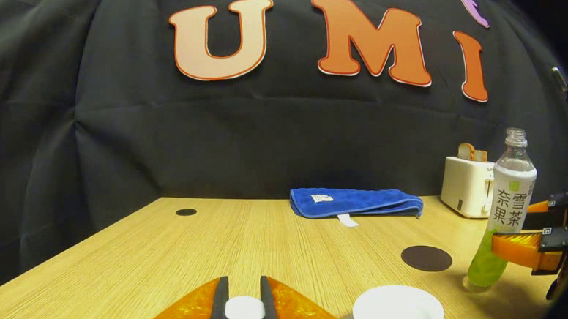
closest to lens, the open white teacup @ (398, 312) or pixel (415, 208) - the open white teacup @ (398, 312)
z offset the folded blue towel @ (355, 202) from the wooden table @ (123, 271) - 35.7 centimeters
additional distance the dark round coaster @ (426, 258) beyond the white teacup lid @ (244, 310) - 22.9 centimeters
